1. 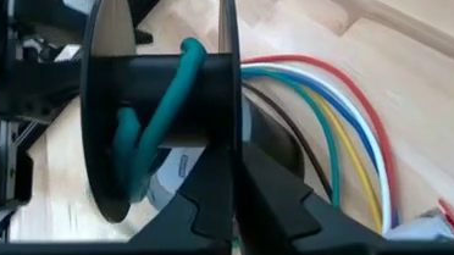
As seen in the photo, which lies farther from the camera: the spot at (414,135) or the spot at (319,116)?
The spot at (319,116).

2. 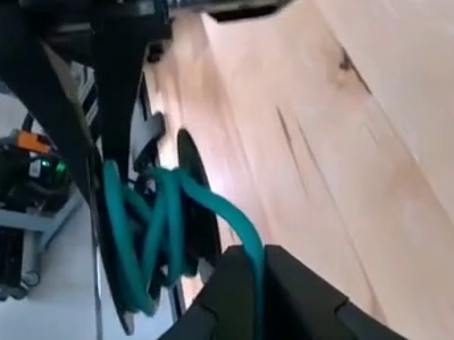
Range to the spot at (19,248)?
3110 millimetres.

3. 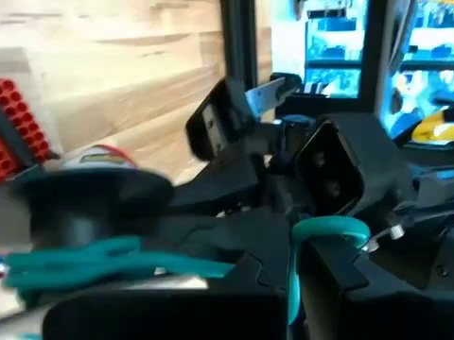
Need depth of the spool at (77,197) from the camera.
110 millimetres.

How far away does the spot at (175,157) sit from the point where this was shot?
414 millimetres.

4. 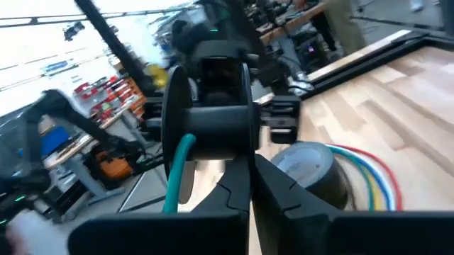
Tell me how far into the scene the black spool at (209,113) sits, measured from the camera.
114 millimetres.

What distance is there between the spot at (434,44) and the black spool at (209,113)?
696 millimetres.

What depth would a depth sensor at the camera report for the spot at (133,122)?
3785 millimetres.

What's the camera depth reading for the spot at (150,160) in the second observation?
387 millimetres.

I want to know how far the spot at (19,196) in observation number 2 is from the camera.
557 millimetres.

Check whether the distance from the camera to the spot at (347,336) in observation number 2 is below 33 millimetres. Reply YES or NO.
NO.

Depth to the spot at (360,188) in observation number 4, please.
339 millimetres.

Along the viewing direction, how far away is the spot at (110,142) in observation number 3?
323 millimetres.

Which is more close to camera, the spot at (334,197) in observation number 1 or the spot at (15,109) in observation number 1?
The spot at (15,109) in observation number 1.

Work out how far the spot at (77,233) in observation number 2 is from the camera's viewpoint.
2577 millimetres.

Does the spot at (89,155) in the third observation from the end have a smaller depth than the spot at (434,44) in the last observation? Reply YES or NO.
YES.

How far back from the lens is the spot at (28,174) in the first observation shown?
248 millimetres.

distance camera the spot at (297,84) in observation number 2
255 millimetres.

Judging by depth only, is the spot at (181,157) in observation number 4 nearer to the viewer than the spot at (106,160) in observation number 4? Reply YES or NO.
YES.

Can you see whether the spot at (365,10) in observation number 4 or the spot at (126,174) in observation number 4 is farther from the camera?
The spot at (365,10) in observation number 4.

